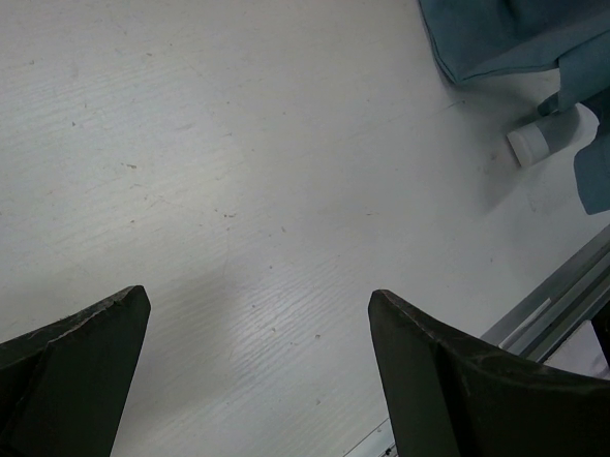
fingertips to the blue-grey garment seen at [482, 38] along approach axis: 24.2 centimetres
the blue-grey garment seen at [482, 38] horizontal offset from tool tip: right: 16.6 centimetres
